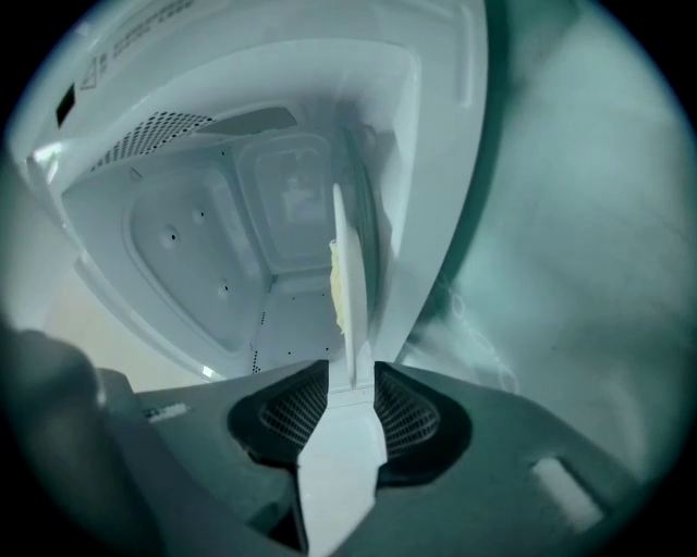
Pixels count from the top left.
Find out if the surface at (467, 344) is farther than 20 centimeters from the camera No.
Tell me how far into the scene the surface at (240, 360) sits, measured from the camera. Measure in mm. Approx. 190 millimeters.
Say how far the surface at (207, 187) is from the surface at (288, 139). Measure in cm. Approx. 14.2 centimeters.
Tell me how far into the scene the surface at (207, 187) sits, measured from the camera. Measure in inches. Approx. 6.7 inches.
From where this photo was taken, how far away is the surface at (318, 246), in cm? Approx. 36.1 centimeters.
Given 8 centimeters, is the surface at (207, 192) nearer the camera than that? No.
